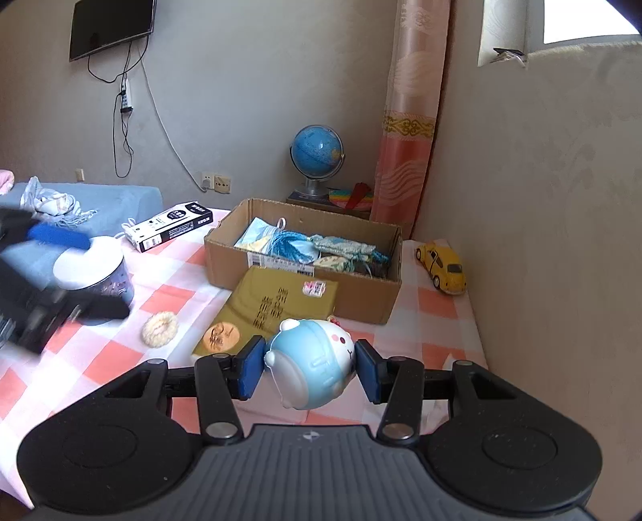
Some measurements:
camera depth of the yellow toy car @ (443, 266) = 15.7 in
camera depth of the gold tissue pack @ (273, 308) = 10.1 in
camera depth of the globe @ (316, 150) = 40.9 in
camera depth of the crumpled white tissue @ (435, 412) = 8.4 in
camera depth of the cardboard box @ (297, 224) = 17.1 in
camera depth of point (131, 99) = 46.9 in
